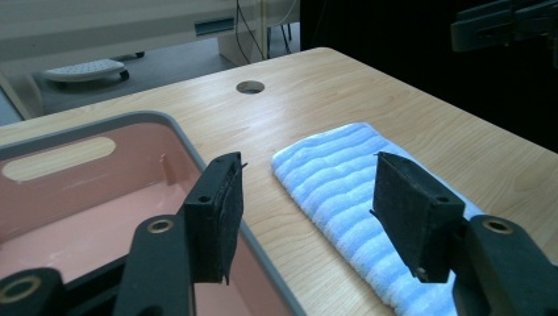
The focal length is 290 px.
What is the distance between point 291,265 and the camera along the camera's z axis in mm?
251

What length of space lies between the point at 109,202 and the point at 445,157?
398mm

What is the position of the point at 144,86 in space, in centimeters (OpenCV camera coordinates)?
(-79.4, -42.2, 167.0)

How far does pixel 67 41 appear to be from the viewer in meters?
1.13

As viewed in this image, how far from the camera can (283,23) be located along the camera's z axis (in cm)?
157.4

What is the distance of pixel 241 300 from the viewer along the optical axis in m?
0.22

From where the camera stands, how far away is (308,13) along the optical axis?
134.3cm

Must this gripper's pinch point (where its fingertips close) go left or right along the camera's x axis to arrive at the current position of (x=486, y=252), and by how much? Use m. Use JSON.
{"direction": "right", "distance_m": 0.031}

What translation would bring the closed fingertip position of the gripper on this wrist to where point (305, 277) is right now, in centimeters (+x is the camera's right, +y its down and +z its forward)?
(1.3, 9.4, 13.0)

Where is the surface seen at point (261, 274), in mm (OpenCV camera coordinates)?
(-11, 67, 165)

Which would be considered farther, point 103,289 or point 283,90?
point 283,90

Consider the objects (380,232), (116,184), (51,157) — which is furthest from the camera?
(51,157)

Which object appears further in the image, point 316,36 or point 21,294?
point 316,36

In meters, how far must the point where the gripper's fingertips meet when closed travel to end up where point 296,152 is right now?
0.21

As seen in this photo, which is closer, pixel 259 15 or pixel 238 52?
pixel 259 15

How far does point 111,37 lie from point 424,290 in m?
1.43

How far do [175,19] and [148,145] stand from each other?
1.25 metres

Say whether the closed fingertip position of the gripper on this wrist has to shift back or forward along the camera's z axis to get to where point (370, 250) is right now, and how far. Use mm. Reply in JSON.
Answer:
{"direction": "forward", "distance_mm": 126}

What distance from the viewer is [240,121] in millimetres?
416

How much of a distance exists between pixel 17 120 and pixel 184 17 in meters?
0.81

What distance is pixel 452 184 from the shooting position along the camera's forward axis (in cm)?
32.9

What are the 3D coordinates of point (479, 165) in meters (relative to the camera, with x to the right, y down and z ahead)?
(0.251, 0.009, 0.355)

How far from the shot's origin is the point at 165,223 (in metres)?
0.07

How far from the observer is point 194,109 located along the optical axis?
43.8 cm

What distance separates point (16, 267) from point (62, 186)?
2.89 inches

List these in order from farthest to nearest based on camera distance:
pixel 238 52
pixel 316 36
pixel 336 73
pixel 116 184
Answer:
pixel 238 52
pixel 316 36
pixel 336 73
pixel 116 184

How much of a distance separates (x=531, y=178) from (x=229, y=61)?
1.86 meters
